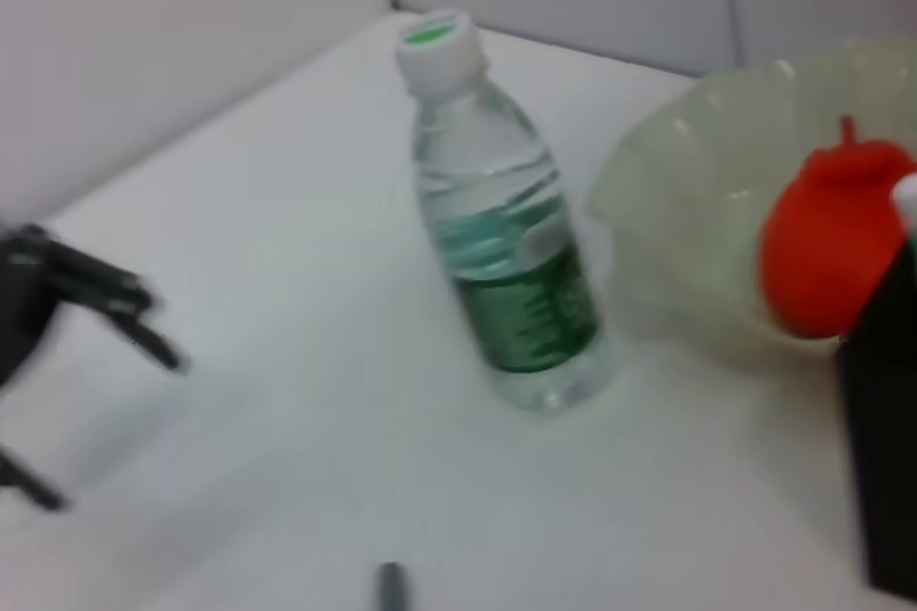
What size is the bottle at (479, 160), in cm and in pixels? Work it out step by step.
Physical size ≈ 18.1 cm
Opposite edges: (431, 16), (561, 408)
Apparent size = √((561 − 431)² + (408 − 16)²) = 413 px
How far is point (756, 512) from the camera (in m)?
0.38
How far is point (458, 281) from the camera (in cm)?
41.9
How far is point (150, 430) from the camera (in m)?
0.55
